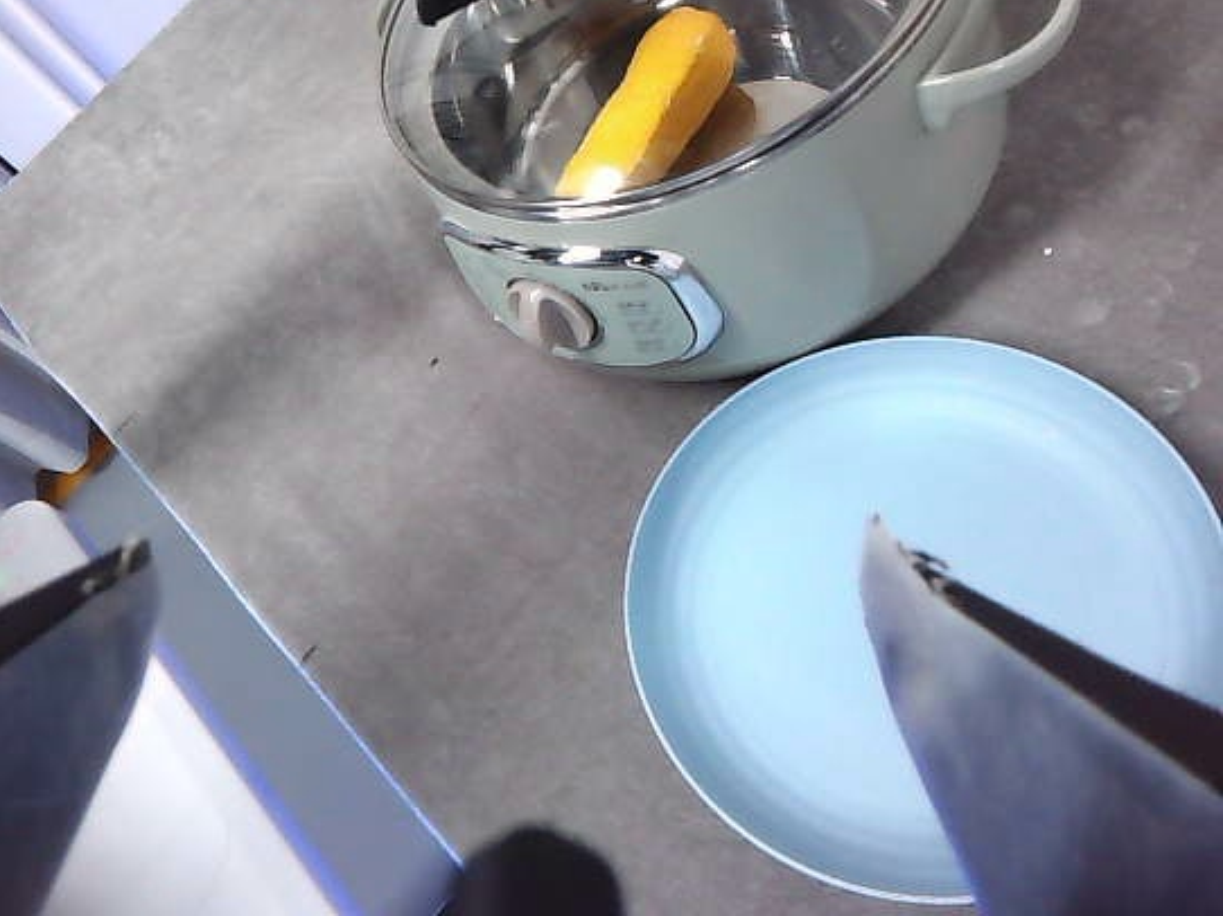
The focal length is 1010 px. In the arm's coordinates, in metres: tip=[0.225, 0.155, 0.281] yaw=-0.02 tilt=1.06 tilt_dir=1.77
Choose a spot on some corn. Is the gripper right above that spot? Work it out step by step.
Corn: pixel (657, 102)
Spot straight below the gripper: (811, 914)
Offset right in the image ≈ -0.002 m
Offset up in the image ≈ 0.299 m
Image right, in the arm's axes = (cos(yaw), sin(yaw)) = (cos(-0.02), sin(-0.02)) = (1.000, -0.020)
Image up, in the arm's axes = (-sin(yaw), cos(yaw)) = (0.020, 1.000)
Move = offset right * image right + offset up * image up = -0.002 * (1.000, -0.020) + 0.299 * (0.020, 1.000) = (0.004, 0.299) m
New position = tip + move = (0.225, 0.155) + (0.004, 0.299) = (0.229, 0.454) m
Distance to move = sqrt(0.004^2 + 0.299^2) = 0.299 m
Lined up (within 0.02 m)? 0.299 >= 0.02, so no
